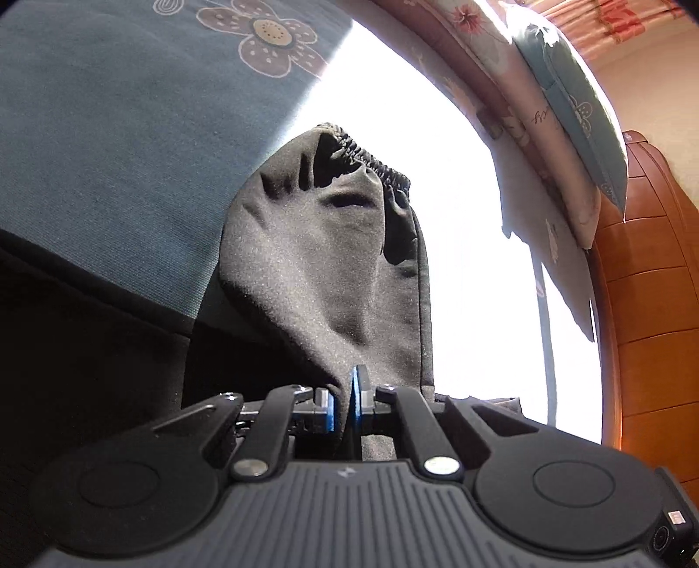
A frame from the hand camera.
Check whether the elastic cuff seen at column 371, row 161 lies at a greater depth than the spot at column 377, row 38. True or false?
false
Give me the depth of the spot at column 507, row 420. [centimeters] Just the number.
7.8
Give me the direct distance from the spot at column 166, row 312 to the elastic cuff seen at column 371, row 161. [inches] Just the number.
7.5
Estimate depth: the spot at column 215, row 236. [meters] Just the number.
0.182
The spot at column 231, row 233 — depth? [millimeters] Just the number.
171
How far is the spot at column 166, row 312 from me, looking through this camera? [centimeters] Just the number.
15.4
